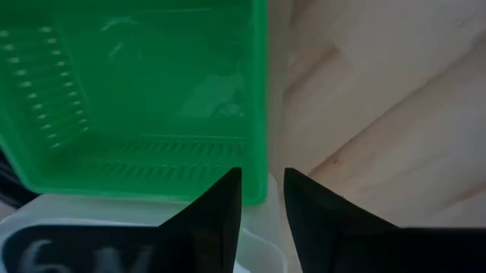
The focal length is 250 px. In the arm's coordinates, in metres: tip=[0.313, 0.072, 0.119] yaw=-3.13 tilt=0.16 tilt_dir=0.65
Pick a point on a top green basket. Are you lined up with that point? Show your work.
Top green basket: at (137, 99)
Where the gripper would land: (274, 99)
Offset right in the picture: about -0.126 m
Offset up in the picture: about -0.001 m
Picture right, in the arm's axes = (cos(yaw), sin(yaw)) = (cos(-3.13), sin(-3.13)) = (-1.000, -0.012)
Picture up, in the arm's axes = (-sin(yaw), cos(yaw)) = (0.012, -1.000)
Move = offset right * picture right + offset up * picture up = -0.126 * (-1.000, -0.012) + (-0.001) * (0.012, -1.000) = (0.126, 0.003) m
Target = tip + move = (0.313, 0.072) + (0.126, 0.003) = (0.439, 0.075) m
Length of the move = sqrt(0.126^2 + 0.003^2) = 0.126 m
Lined up (within 0.02 m)? 0.126 >= 0.02, so no
